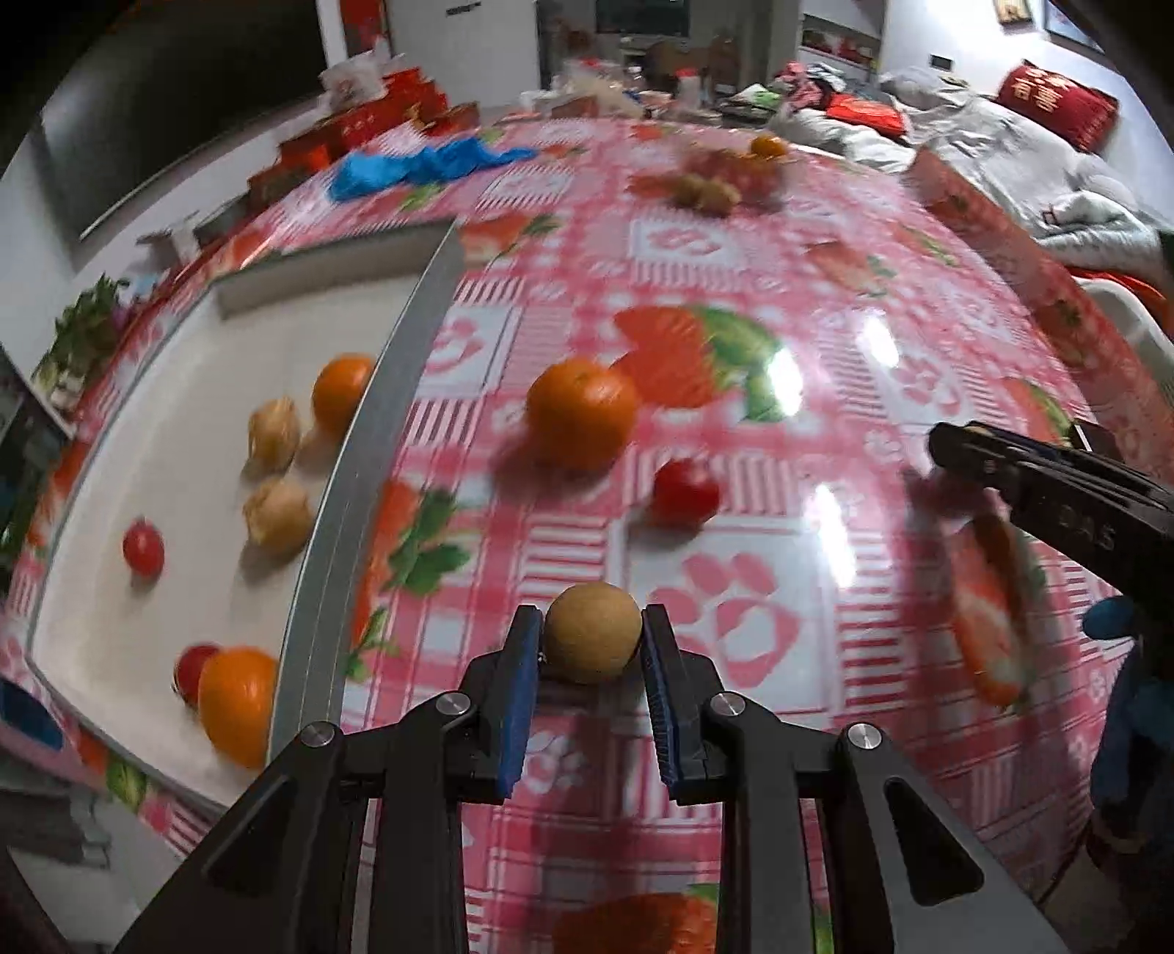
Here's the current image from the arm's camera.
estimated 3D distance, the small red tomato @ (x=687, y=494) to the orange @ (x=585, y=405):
4.2 centimeters
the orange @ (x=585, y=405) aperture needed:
3.6 centimeters
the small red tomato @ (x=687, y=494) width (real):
2.2 centimeters
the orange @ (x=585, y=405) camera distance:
14.0 centimeters
